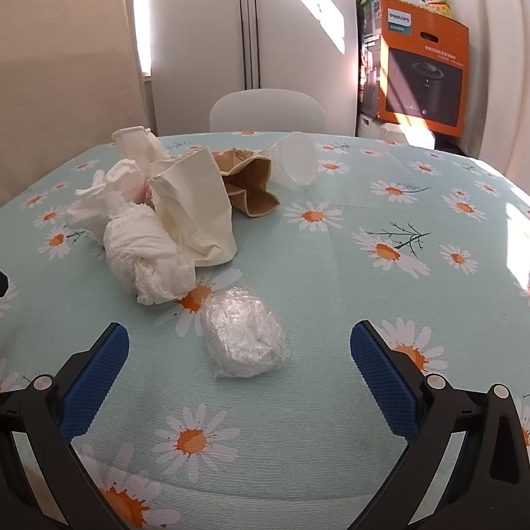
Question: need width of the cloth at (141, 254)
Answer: About 0.040 metres

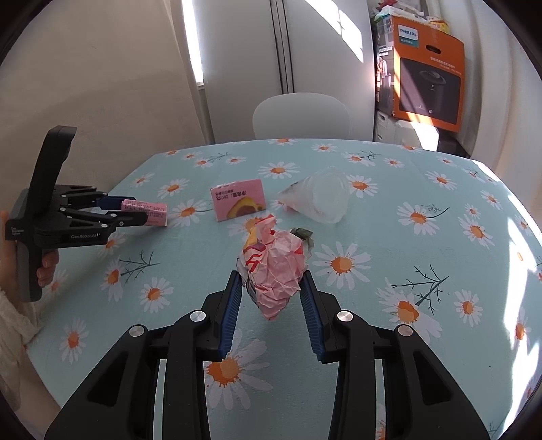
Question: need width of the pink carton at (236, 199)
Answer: About 0.041 metres

